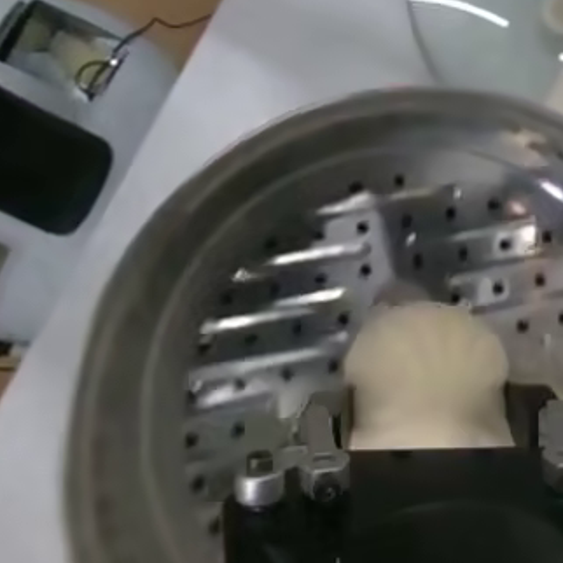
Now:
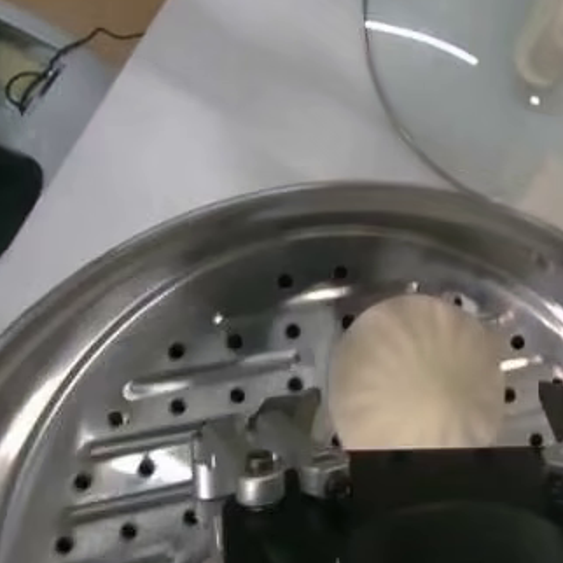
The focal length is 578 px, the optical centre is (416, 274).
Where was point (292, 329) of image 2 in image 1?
[359, 227]
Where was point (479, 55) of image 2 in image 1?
[510, 17]
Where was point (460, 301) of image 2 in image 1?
[498, 203]
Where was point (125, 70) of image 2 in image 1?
[202, 38]
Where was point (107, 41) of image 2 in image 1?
[163, 29]
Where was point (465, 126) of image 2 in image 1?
[498, 75]
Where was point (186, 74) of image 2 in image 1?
[253, 38]
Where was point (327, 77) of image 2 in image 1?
[374, 36]
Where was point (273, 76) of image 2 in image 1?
[327, 37]
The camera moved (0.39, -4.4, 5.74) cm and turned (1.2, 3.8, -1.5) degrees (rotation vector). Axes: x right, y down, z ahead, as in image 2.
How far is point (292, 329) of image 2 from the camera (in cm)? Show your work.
Same point in image 1: (359, 227)
Lens distortion: small
Corrected for the turn = (359, 227) rotated by (-1.2, -3.8, 1.5) degrees = (321, 237)
Shift in y = 237 - 329 = -92 px
Pixels from centre = 237 - 274 = -37 px
Depth = (focal length * move down - pixels from centre * move ahead) / shift = (578 * (-4.4) - (-37) * 5.74) / (-92) = (-2543.2 - (-212.38)) / (-92) = -2330.82 / (-92) = 25.3 cm
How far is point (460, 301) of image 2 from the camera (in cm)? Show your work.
Same point in image 1: (498, 203)
Lens distortion: small
Corrected for the turn = (498, 203) rotated by (-1.2, -3.8, 1.5) degrees = (461, 217)
Shift in y = 217 - 301 = -84 px
Pixels from centre = 217 - 274 = -57 px
Depth = (focal length * move down - pixels from centre * move ahead) / shift = (578 * (-4.4) - (-57) * 5.74) / (-84) = (-2543.2 - (-327.18)) / (-84) = -2216.02 / (-84) = 26.4 cm
